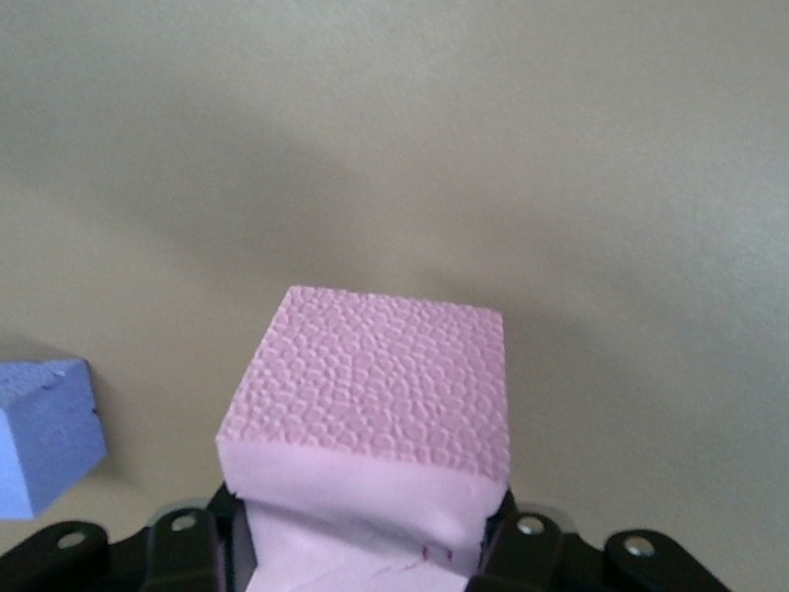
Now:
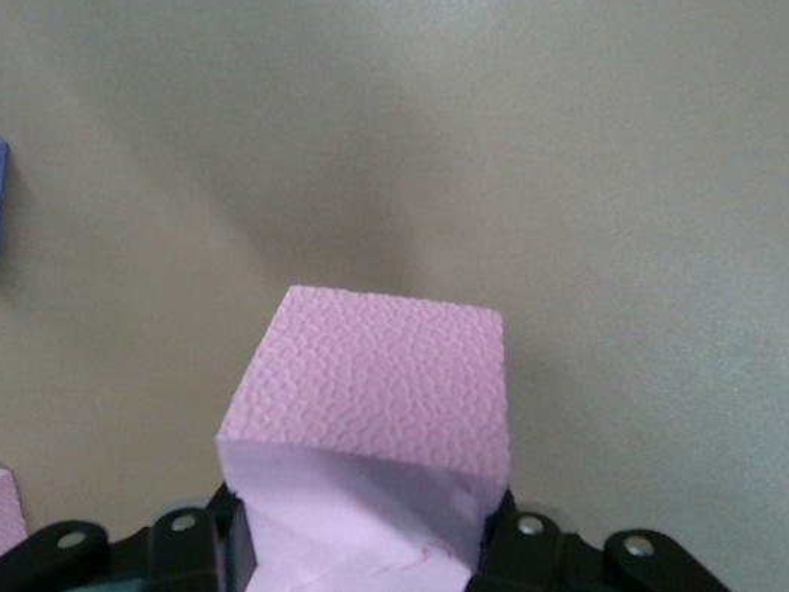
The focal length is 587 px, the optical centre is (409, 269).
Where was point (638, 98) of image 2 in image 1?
[580, 126]
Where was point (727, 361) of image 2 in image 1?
[744, 303]
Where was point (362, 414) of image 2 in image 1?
moved
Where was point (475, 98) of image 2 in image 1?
[449, 178]
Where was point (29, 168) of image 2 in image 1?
[109, 372]
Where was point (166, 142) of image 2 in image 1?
[213, 309]
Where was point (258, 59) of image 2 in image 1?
[261, 215]
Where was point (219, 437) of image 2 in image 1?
moved
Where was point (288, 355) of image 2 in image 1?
moved
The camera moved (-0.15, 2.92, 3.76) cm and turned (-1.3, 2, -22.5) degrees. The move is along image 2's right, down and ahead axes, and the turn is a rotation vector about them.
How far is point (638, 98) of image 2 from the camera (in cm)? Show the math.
Same point in image 1: (580, 126)
Lens distortion: small
Corrected for the turn = (580, 126) rotated by (1.3, -2, 22.5) degrees = (603, 186)
Shift in y = 186 − 98 = 88 px
Pixels from centre = 186 − 269 = -83 px
Depth = (focal length × move down − pixels from centre × move ahead) ÷ shift = (587 × 2.92 − (-83) × 3.76) ÷ 88 = (1714.04 − (-312.08)) ÷ 88 = 2026.12 ÷ 88 = 23.0 cm
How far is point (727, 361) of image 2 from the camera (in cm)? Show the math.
Same point in image 1: (744, 303)
Lens distortion: small
Corrected for the turn = (744, 303) rotated by (1.3, -2, 22.5) degrees = (682, 408)
Shift in y = 408 − 361 = 47 px
Pixels from centre = 408 − 269 = 139 px
Depth = (focal length × move down − pixels from centre × move ahead) ÷ shift = (587 × 2.92 − 139 × 3.76) ÷ 47 = (1714.04 − 522.64) ÷ 47 = 1191.4 ÷ 47 = 25.3 cm
